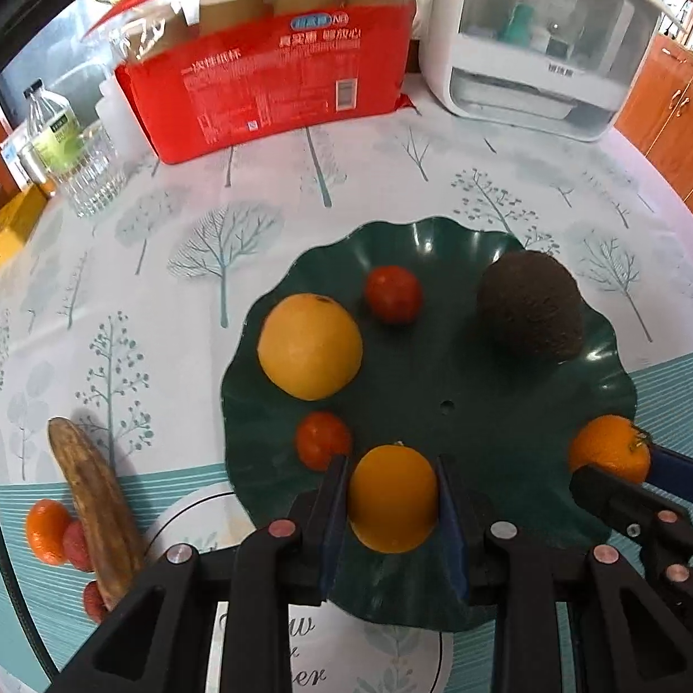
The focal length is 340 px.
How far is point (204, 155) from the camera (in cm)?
27.7
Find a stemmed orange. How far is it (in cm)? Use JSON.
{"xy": [610, 450], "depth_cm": 11.5}
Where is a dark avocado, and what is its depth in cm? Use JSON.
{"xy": [531, 310], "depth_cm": 16.4}
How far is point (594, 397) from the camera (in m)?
0.187
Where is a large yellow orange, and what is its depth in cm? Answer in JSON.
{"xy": [309, 347], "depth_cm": 15.2}
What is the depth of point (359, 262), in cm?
20.8
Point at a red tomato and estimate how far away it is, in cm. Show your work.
Position in the image: (393, 295)
Opposite edges: (393, 265), (393, 324)
Span in pixels = 324 - 265 = 59 px
Actual span: about 3.5 cm
Depth = focal length * actual span / span in pixels = 340 * 3.5 / 59 = 20.2 cm
